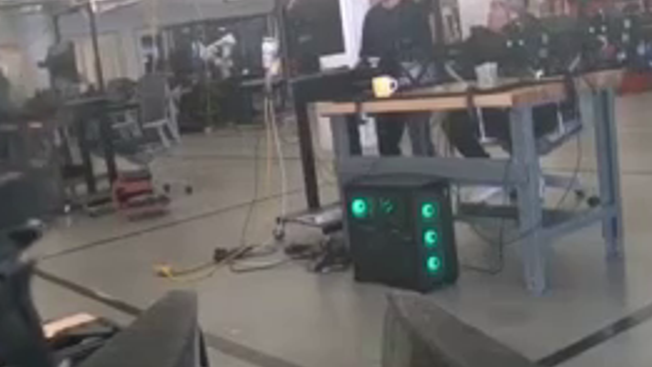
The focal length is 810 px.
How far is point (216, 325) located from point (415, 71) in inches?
55.15

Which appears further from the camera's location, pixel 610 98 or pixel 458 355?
pixel 610 98

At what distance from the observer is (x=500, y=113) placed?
11.440ft

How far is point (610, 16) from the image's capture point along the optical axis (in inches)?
151.47

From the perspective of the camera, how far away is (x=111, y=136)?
198.56 inches

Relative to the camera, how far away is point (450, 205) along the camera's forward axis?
3575mm

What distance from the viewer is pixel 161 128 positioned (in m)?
5.047

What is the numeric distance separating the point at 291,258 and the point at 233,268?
12.11 inches

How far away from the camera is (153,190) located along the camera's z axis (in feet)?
16.597

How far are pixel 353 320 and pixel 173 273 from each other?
121.9cm

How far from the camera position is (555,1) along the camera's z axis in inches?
154.25

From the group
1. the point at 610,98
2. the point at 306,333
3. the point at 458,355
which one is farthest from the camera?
the point at 610,98

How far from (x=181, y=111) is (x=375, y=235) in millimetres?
1956

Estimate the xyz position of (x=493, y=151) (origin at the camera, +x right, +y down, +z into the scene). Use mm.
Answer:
(691, -135, 3556)

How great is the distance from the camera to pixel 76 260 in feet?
14.441

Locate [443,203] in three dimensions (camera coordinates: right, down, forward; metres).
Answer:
(0.479, 0.086, 3.508)

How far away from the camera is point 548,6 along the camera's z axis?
153.60 inches

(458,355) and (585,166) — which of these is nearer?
(458,355)

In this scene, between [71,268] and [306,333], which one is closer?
[306,333]

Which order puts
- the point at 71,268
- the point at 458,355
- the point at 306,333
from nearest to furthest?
the point at 458,355, the point at 306,333, the point at 71,268

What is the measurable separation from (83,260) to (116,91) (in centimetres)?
119.4

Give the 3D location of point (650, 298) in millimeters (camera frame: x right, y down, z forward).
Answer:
(1187, 428, 3170)
